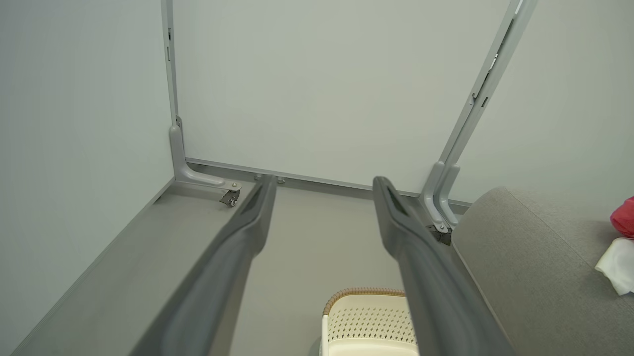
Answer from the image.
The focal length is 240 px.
[INFO] farther from camera (the seat at x=525, y=257 vs the spot at x=46, y=165): the seat at x=525, y=257
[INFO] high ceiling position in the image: not found
[INFO] can see the basket: yes
